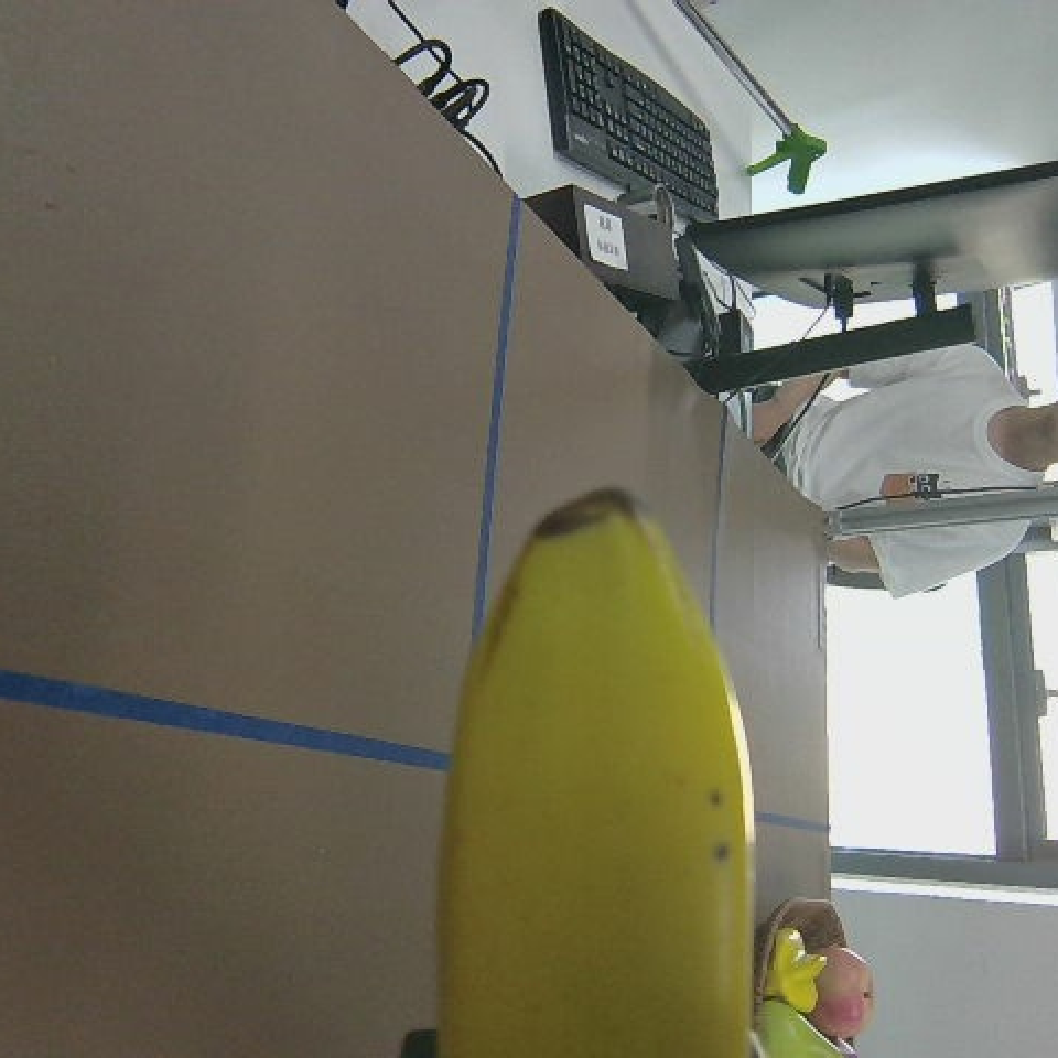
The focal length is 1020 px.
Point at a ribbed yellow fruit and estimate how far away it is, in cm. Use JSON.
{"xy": [598, 825], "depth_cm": 11.3}
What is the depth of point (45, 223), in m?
0.399
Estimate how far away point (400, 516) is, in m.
0.575
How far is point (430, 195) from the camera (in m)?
0.629
